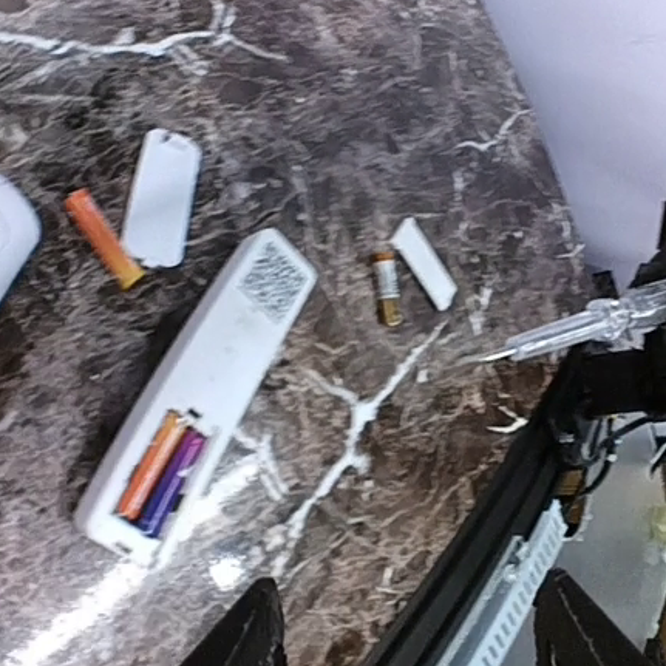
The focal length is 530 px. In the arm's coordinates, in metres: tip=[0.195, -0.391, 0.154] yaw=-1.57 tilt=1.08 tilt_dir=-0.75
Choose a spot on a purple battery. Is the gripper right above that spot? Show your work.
Purple battery: pixel (159, 506)
Spot straight below the gripper: (149, 533)
Gap right in the picture ~ 0.004 m
Gap up in the picture ~ 0.010 m
Picture right, in the arm's axes = (cos(yaw), sin(yaw)) = (cos(-1.57), sin(-1.57)) = (0.001, -1.000)
Picture up, in the arm's axes = (-sin(yaw), cos(yaw)) = (1.000, 0.001)
Move = gap right * picture right + gap up * picture up = 0.004 * (0.001, -1.000) + 0.010 * (1.000, 0.001) = (0.010, -0.004) m
Target = tip + move = (0.195, -0.391) + (0.010, -0.004) = (0.205, -0.395) m
Distance to move = sqrt(0.010**2 + (-0.004)**2) = 0.011 m
Lined up (within 0.02 m)? 0.011 < 0.02, so yes
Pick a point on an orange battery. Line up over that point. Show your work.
Orange battery: pixel (81, 207)
Spot straight below the gripper: (149, 533)
Gap right in the picture ~ -0.038 m
Gap up in the picture ~ 0.116 m
Picture right, in the arm's axes = (cos(yaw), sin(yaw)) = (cos(-1.57), sin(-1.57)) = (0.001, -1.000)
Picture up, in the arm's axes = (-sin(yaw), cos(yaw)) = (1.000, 0.001)
Move = gap right * picture right + gap up * picture up = -0.038 * (0.001, -1.000) + 0.116 * (1.000, 0.001) = (0.116, 0.038) m
Target = tip + move = (0.195, -0.391) + (0.116, 0.038) = (0.311, -0.353) m
Distance to move = sqrt(0.116**2 + 0.038**2) = 0.122 m
Lined up already (within 0.02 m)? 0.122 >= 0.02, so no
